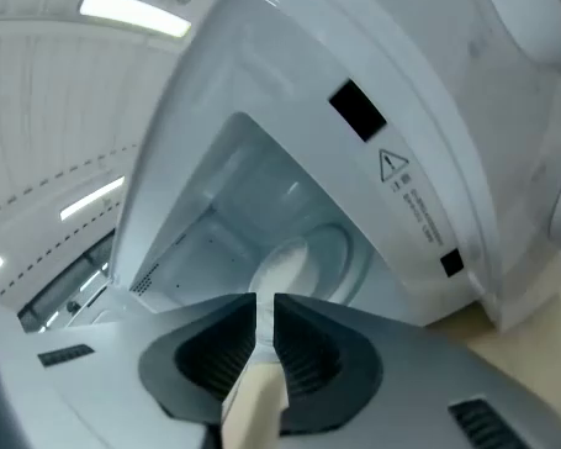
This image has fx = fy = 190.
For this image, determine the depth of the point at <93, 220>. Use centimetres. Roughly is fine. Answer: Maybe 288 centimetres.
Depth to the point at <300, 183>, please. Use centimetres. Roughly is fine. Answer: About 36 centimetres.
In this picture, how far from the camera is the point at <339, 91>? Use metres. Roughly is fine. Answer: The depth is 0.06 metres.
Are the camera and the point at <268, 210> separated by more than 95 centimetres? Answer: no
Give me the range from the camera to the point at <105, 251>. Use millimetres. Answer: Estimated at 3137 millimetres.
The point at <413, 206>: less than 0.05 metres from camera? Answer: no
